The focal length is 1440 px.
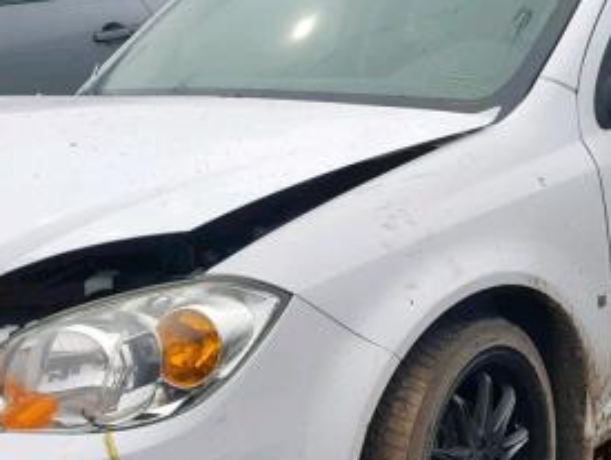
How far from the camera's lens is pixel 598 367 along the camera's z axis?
3328mm

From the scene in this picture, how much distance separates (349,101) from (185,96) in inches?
19.6

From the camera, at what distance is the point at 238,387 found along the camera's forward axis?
2570mm

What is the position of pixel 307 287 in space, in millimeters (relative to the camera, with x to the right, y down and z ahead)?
(4, 107, 2680)

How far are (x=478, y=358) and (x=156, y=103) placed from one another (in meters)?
1.11

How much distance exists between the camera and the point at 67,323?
2631mm

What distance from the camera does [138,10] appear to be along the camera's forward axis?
248 inches

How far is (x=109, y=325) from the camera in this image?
262 centimetres

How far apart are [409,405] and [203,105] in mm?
1029

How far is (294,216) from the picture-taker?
283 cm

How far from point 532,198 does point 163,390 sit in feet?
3.26

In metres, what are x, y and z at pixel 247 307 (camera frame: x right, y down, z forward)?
(-0.11, 0.14, 2.64)

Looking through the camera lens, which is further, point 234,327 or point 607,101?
point 607,101

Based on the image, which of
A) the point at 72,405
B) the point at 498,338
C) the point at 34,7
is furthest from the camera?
the point at 34,7

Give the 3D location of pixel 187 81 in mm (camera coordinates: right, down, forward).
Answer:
(-313, -396, 3833)

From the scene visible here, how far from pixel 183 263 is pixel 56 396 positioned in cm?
36

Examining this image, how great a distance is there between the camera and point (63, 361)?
102 inches

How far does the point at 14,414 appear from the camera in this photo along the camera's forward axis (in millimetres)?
2570

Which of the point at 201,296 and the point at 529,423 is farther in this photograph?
the point at 529,423

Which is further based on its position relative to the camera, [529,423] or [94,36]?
[94,36]

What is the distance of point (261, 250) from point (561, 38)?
3.59 ft

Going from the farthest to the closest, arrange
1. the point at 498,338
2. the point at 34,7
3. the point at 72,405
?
the point at 34,7, the point at 498,338, the point at 72,405

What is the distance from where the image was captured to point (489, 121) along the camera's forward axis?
10.5ft
